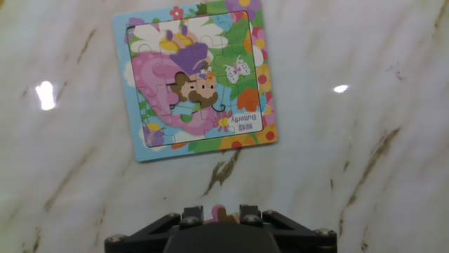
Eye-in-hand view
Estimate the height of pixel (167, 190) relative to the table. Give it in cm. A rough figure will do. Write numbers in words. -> Zero centimetres
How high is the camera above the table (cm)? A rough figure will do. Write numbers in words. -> Thirty-three centimetres
